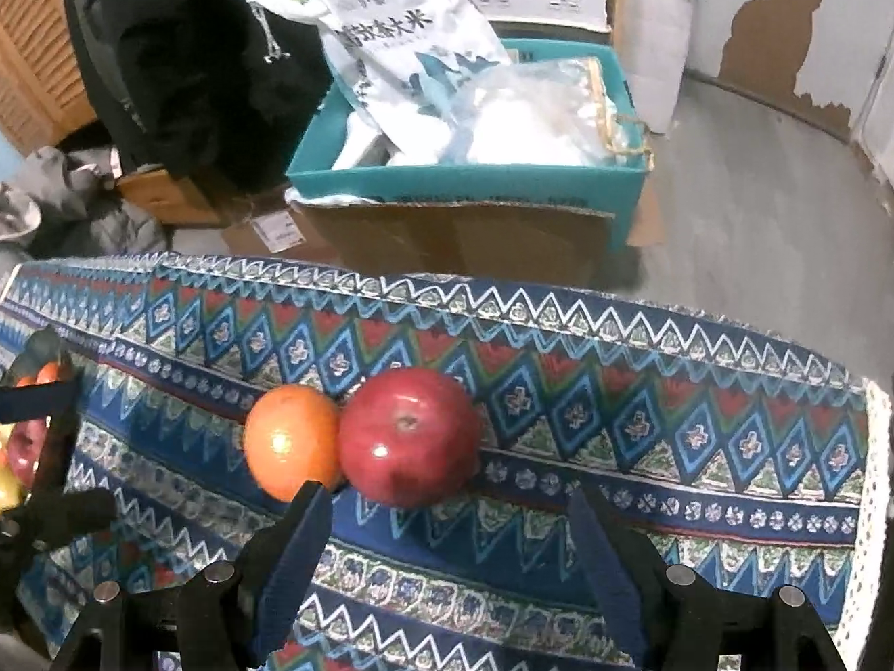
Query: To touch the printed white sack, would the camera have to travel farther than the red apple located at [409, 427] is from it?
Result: Yes.
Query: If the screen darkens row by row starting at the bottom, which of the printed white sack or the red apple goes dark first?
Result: The red apple.
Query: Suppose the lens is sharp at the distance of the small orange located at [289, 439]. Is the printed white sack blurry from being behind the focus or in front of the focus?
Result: Behind the focus.
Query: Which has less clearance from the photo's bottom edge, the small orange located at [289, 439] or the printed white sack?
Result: The small orange.
